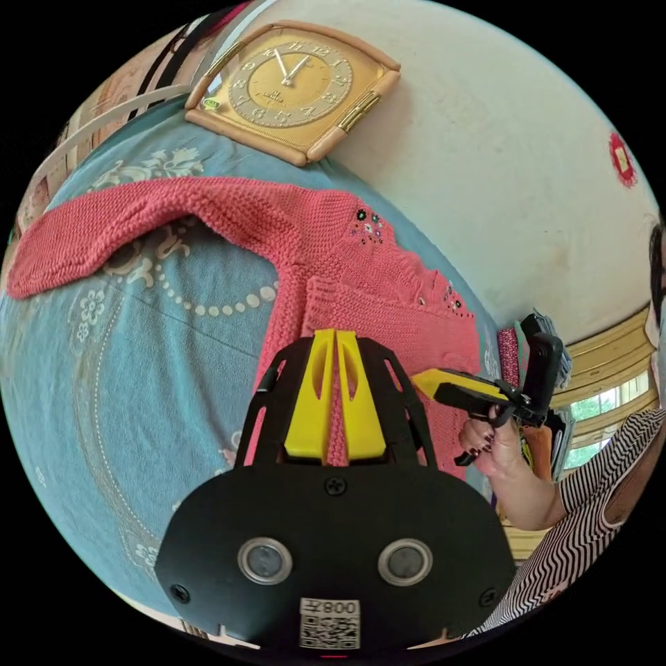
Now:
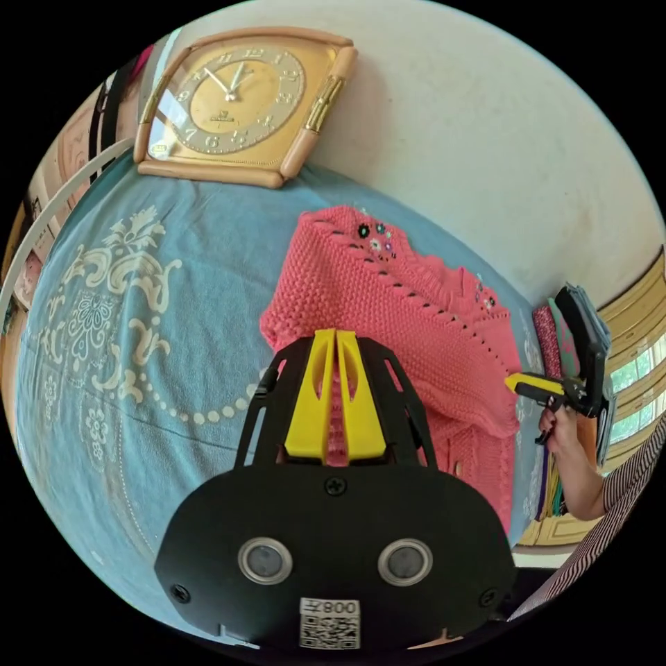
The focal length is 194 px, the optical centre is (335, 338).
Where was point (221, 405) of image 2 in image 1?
[223, 303]
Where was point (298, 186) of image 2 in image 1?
[316, 170]
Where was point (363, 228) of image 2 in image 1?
[361, 213]
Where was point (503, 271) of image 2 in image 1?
[475, 288]
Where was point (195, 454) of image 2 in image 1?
[188, 340]
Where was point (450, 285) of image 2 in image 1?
[423, 278]
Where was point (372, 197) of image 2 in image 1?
[373, 195]
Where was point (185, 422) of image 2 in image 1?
[187, 310]
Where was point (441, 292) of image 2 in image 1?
[414, 278]
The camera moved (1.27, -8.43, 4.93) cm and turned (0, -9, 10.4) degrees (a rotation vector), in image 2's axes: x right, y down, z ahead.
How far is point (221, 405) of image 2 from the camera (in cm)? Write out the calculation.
In image 1: (223, 303)
Lens distortion: too large to triangulate
Estimated depth ≈ 16.6 cm
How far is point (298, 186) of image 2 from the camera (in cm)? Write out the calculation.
In image 1: (316, 170)
Lens distortion: too large to triangulate
Estimated depth ≈ 31.8 cm
